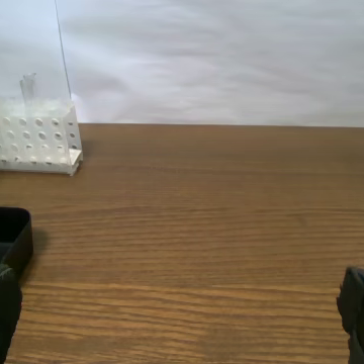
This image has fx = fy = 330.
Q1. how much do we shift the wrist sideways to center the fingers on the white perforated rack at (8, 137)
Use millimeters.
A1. Left: 253 millimeters.

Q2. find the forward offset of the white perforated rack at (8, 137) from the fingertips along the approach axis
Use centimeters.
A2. 32 centimeters.

